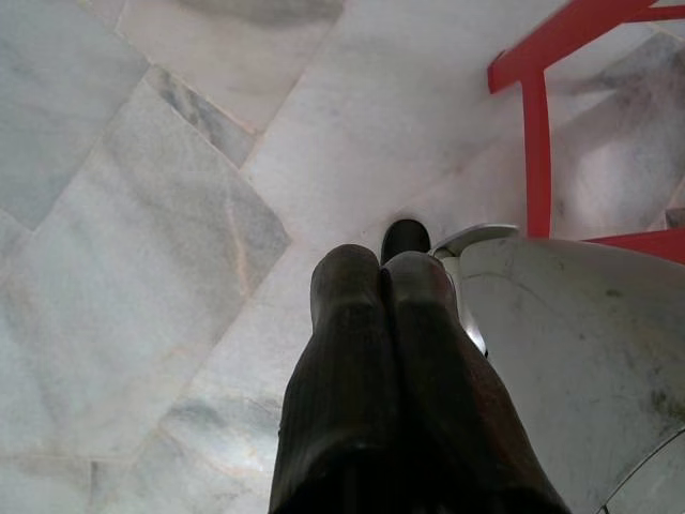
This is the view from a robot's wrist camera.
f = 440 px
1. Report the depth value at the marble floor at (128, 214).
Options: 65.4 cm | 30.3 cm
65.4 cm
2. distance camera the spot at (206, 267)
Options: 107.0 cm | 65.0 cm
65.0 cm
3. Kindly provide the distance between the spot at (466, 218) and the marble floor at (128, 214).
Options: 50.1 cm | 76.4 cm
50.1 cm
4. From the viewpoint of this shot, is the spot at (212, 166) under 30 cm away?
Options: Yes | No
No
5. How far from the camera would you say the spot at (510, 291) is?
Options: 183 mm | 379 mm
183 mm
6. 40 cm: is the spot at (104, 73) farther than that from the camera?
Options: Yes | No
Yes
